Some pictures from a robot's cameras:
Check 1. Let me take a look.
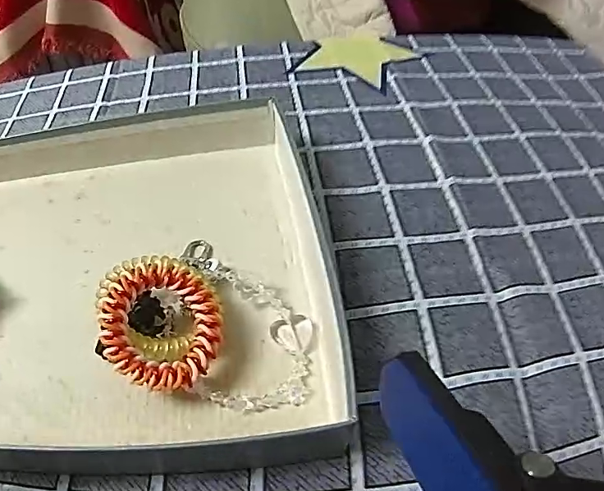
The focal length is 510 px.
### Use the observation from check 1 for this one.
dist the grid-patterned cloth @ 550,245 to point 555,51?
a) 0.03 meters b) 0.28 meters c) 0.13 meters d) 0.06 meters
b

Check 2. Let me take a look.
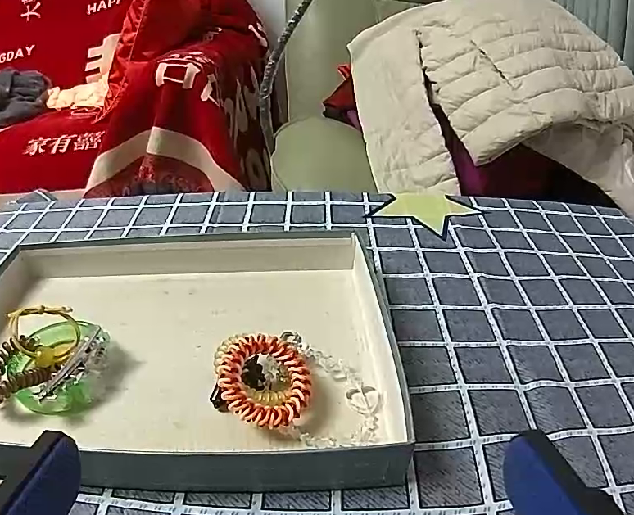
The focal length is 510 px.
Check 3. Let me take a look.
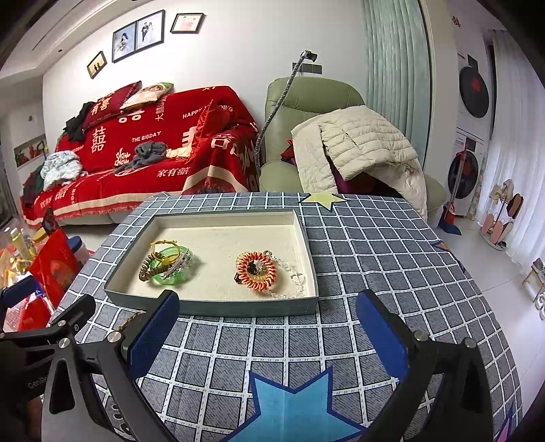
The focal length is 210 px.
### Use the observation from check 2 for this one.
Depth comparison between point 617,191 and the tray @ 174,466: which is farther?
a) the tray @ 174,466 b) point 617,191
b

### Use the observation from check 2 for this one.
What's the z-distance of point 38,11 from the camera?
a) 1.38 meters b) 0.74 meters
a

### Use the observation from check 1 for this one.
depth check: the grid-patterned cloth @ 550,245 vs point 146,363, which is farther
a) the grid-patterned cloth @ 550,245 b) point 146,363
a

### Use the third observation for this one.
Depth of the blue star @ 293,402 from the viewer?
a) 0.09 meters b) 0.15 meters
b

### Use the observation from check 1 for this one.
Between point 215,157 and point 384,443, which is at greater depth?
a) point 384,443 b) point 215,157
b

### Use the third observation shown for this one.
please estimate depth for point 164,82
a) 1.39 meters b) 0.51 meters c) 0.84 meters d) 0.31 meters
a

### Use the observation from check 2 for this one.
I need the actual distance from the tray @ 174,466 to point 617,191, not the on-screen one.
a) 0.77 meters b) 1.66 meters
a

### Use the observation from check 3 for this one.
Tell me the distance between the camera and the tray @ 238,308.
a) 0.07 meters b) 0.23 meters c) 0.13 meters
b

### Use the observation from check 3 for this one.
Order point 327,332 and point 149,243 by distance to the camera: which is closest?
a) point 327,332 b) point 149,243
a

